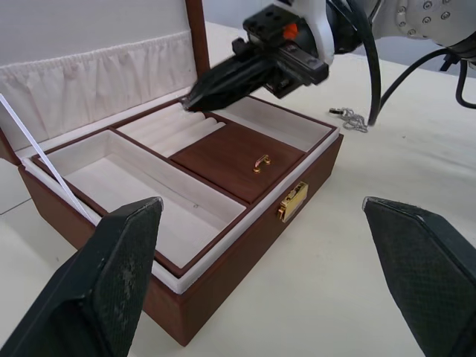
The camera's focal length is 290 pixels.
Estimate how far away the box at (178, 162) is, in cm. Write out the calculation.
Real size ≈ 22.6 cm
Opposite edges: (64, 57), (269, 246)
Size in the image = √((269 − 64)² + (246 − 57)²) = 279 px
Distance from the camera = focal length × real size ÷ size in the image = 290 × 22.6 ÷ 279 = 23.5 cm
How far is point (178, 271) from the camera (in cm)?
15.2
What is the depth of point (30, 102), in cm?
22.4
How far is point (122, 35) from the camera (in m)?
0.27
